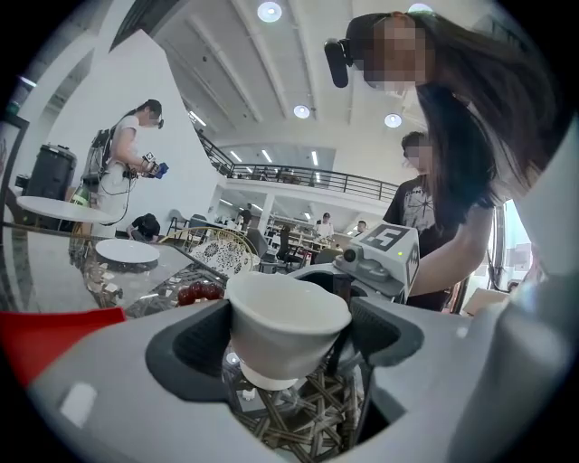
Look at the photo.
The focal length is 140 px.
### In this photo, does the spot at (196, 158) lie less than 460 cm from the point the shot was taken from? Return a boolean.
True

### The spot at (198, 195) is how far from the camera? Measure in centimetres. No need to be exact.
It's roughly 295 cm from the lens.

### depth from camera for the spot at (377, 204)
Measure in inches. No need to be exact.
Around 157 in.

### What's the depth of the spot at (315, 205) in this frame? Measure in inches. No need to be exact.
I'd say 189 in.

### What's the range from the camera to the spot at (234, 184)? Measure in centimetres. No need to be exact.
I'd estimate 507 cm.

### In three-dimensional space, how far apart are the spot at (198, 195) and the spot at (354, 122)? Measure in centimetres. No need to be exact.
Roughly 555 cm in a straight line.

